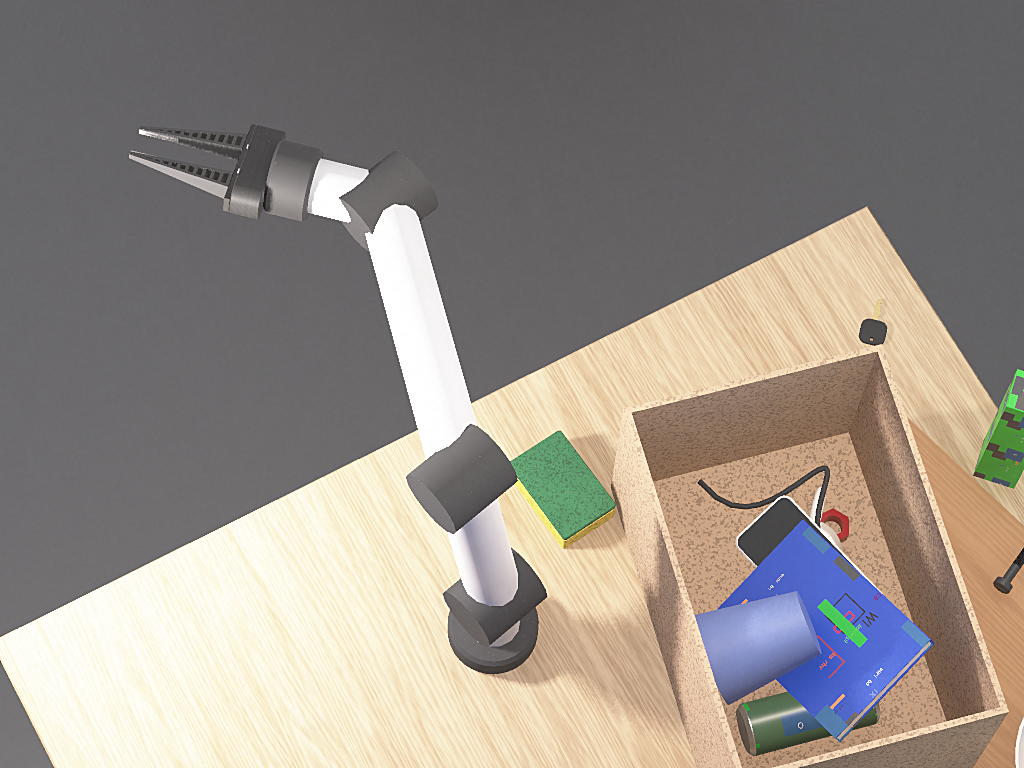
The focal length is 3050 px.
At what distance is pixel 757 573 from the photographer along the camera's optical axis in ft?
9.705

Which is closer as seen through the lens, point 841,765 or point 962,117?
point 841,765

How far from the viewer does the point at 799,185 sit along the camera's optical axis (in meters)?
4.211

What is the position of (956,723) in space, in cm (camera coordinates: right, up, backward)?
(40.9, -31.2, -280.5)

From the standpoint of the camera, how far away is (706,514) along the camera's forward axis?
3105 millimetres

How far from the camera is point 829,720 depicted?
286.3 centimetres

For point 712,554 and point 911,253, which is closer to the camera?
point 712,554

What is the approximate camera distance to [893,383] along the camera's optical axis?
9.612ft

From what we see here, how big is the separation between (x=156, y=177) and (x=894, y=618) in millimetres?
1646

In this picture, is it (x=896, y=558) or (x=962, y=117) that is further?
(x=962, y=117)

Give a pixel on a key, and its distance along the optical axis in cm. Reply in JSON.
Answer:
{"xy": [873, 328], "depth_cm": 318.7}

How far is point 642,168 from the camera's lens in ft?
13.829

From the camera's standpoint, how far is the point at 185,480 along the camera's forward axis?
13.210 feet

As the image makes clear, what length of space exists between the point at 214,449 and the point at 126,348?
18.9cm

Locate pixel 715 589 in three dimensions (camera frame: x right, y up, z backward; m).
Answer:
(0.205, -0.207, -3.076)

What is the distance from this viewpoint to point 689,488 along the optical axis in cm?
311.5

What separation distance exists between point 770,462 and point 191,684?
24.84 inches

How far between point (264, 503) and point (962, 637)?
53.56 inches
